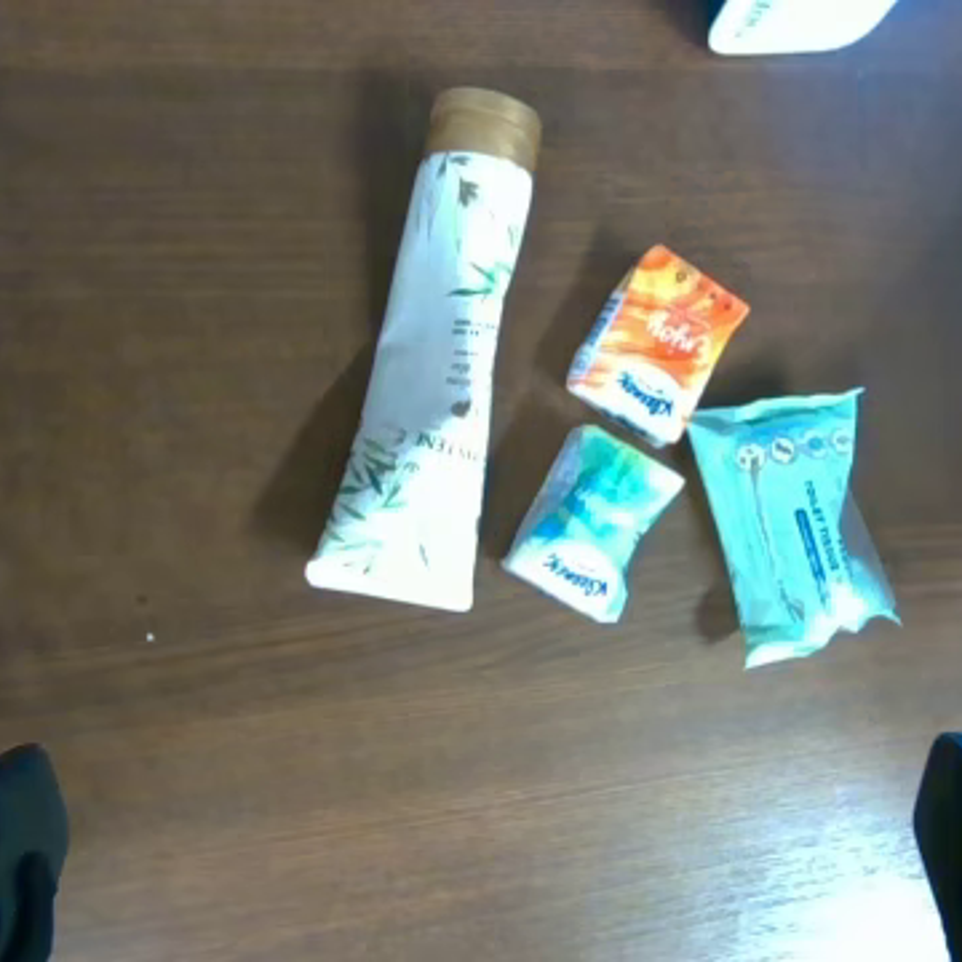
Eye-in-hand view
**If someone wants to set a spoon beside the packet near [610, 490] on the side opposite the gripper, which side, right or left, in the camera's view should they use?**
right

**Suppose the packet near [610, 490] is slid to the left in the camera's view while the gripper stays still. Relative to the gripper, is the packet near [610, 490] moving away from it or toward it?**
toward it

